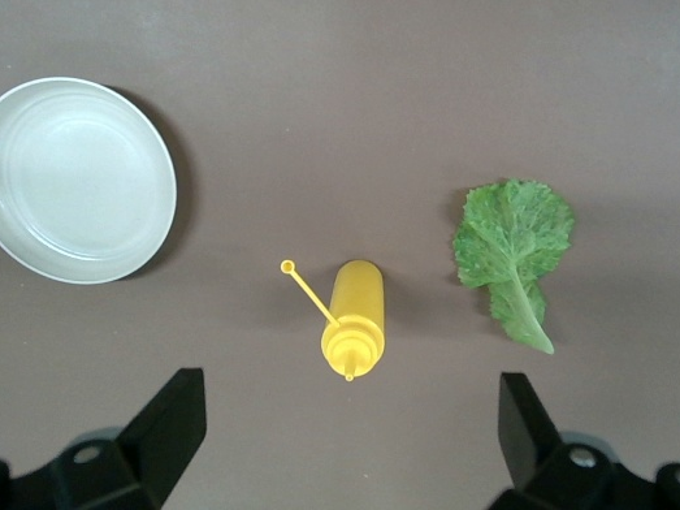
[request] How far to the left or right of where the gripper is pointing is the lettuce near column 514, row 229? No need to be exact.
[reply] 5 inches right
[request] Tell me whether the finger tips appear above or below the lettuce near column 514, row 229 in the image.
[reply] below
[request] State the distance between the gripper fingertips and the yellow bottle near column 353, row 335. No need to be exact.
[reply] 8 inches
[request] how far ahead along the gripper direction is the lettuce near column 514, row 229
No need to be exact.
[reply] 13 inches
